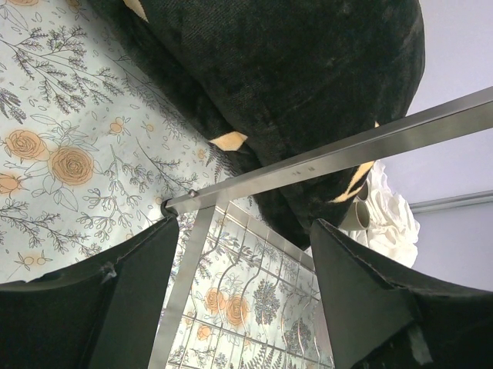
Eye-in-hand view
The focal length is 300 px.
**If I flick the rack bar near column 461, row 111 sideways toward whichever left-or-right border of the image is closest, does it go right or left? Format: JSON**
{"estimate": "right"}

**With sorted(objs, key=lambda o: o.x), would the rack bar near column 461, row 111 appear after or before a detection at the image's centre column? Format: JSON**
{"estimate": "after"}

